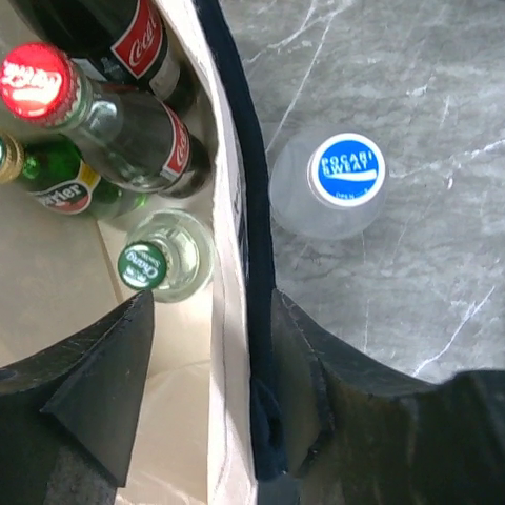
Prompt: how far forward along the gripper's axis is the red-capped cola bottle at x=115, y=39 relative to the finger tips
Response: 137 mm.

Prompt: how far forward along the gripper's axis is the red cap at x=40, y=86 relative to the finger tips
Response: 50 mm.

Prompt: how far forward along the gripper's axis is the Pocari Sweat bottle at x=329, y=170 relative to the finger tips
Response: 52 mm.

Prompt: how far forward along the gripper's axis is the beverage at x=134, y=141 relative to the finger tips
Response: 89 mm.

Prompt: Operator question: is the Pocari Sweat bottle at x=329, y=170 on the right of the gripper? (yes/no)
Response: Yes.

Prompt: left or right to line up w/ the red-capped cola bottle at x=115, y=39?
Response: Left.

